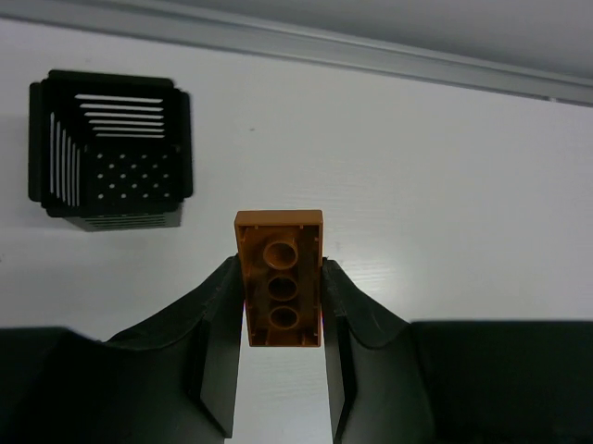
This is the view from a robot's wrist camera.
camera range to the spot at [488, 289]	41.3 centimetres
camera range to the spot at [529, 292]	43.4 centimetres
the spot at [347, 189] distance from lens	37.3 centimetres
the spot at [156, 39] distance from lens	33.4 centimetres
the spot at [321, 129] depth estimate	37.4 centimetres
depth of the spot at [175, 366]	6.4 centimetres
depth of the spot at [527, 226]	44.9 centimetres
